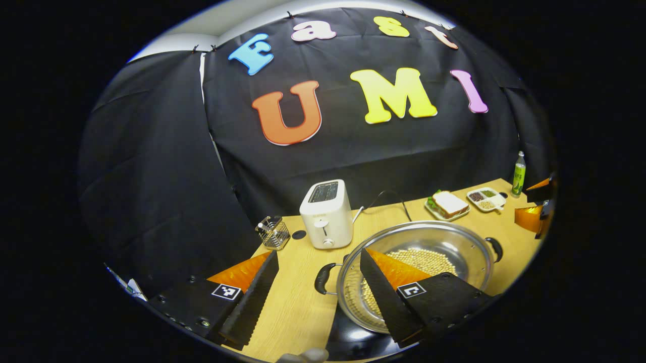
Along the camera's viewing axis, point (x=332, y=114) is 56.9 cm out.
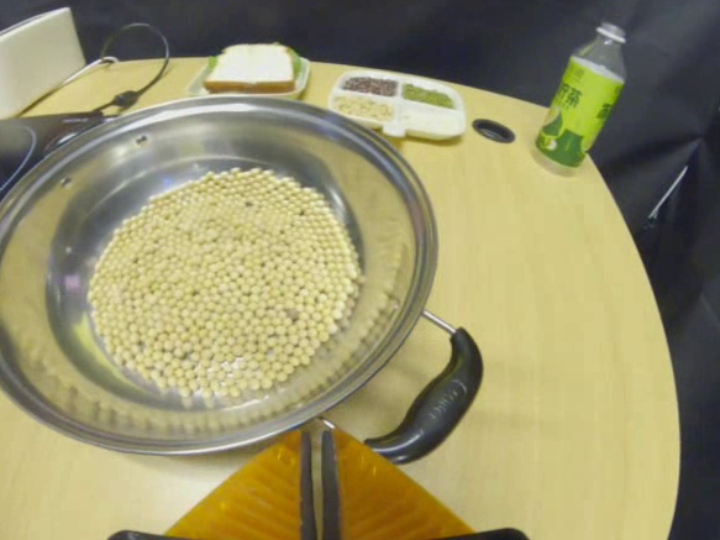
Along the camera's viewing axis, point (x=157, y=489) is 16.5 cm out.
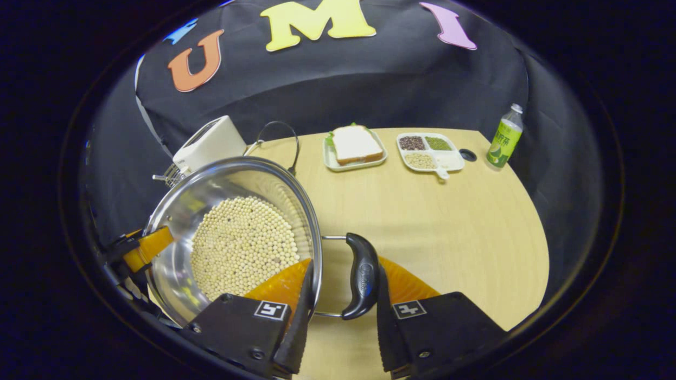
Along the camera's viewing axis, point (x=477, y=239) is 23.7 cm out.
